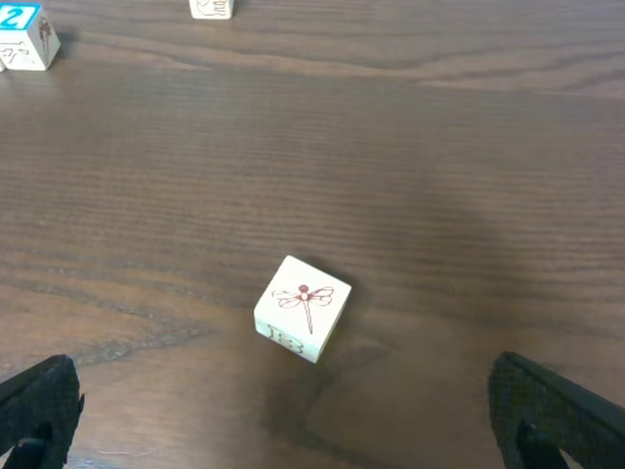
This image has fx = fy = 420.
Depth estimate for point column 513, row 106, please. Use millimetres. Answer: Close to 283 millimetres.
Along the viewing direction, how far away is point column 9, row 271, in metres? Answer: About 0.197 metres.
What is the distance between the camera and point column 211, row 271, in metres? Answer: Roughly 0.207 metres.
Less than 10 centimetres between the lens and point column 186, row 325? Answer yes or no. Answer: No.
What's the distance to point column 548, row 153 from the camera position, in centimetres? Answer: Depth: 26.3 centimetres.
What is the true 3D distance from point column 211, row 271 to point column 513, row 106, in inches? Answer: ~8.7 inches
